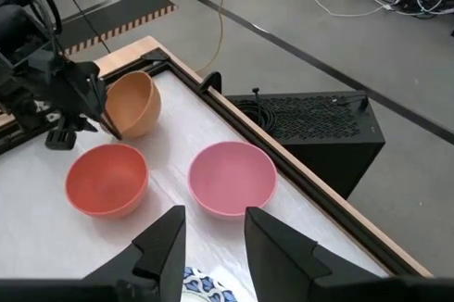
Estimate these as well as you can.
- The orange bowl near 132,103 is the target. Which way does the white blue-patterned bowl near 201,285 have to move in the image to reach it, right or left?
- Left
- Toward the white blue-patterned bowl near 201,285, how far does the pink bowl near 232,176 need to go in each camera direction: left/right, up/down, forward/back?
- Left by 0.066 meters, down by 0.160 meters and back by 0.134 meters
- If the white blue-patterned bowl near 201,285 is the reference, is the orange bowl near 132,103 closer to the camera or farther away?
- Farther
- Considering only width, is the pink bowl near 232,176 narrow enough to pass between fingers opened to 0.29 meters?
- Yes
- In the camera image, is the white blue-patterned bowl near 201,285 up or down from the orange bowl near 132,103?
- Down
